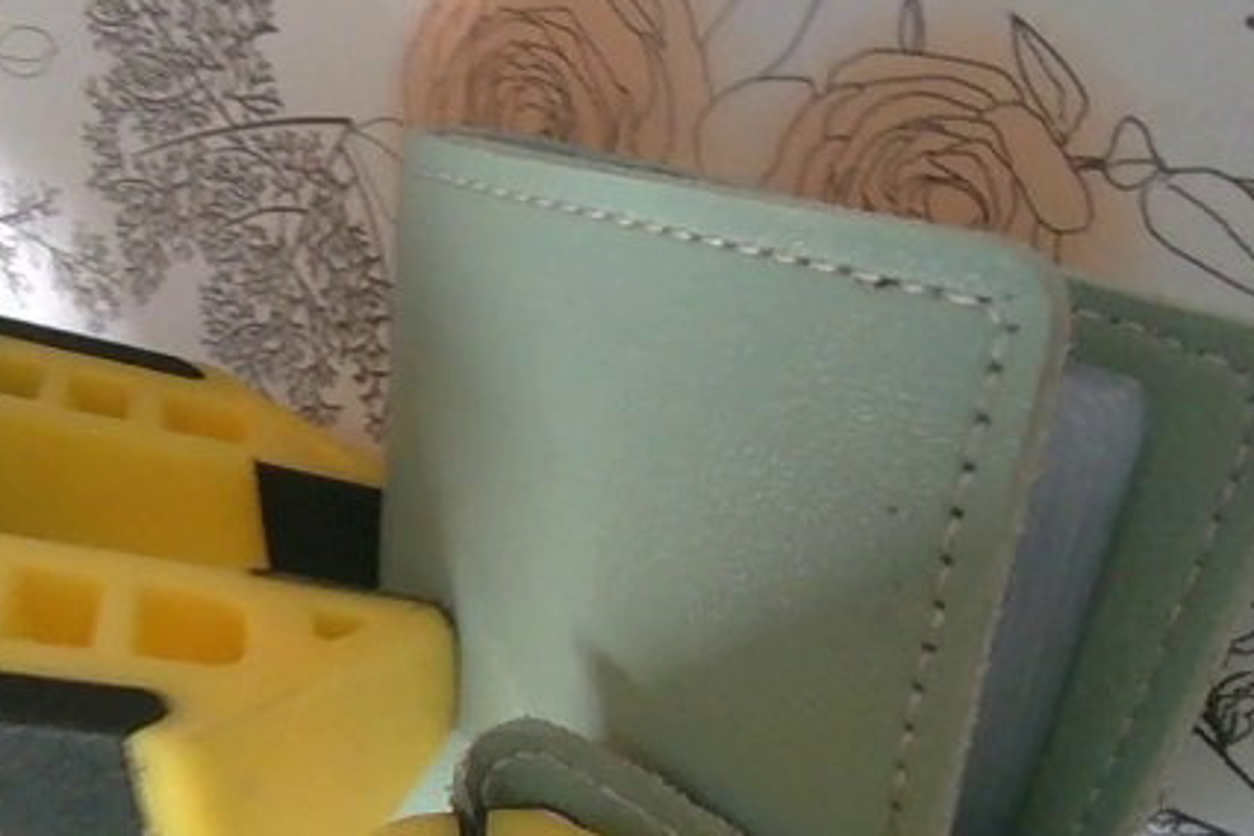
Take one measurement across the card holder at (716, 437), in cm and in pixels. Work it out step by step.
Actual size ≈ 7.3 cm
Edges: (391, 406), (1186, 726)
Size in the image = √((1186 - 391)² + (726 - 406)²) = 857 px
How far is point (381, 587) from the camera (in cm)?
12.9
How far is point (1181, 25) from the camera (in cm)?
8.0
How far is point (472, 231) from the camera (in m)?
0.102
